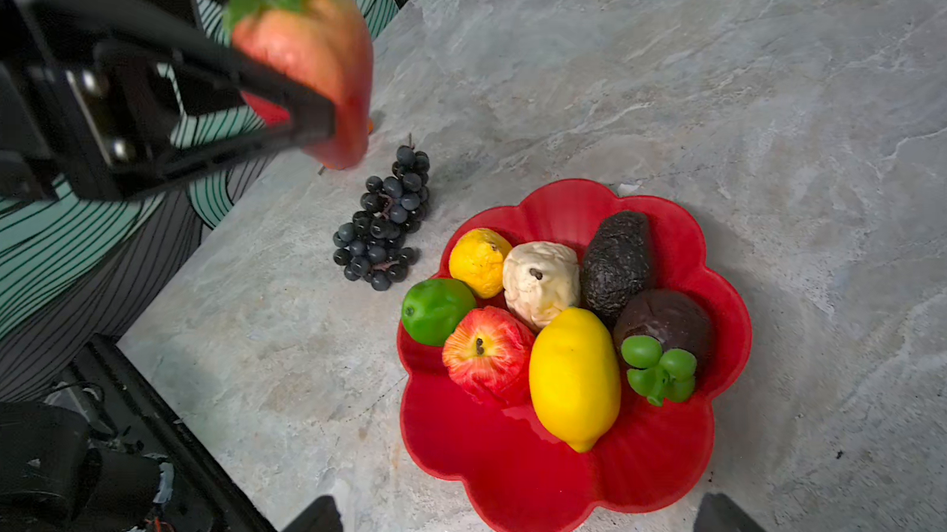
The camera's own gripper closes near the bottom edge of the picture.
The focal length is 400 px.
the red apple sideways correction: left 2.0 cm
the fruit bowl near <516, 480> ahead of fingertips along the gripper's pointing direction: 12.9 cm
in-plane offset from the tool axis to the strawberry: left 7.2 cm; up 9.6 cm
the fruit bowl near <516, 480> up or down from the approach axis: down
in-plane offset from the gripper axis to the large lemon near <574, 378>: right 3.9 cm; down 7.7 cm
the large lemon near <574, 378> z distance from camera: 26.1 cm
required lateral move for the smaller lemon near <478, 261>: left
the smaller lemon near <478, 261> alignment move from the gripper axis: left 2.8 cm; down 3.9 cm
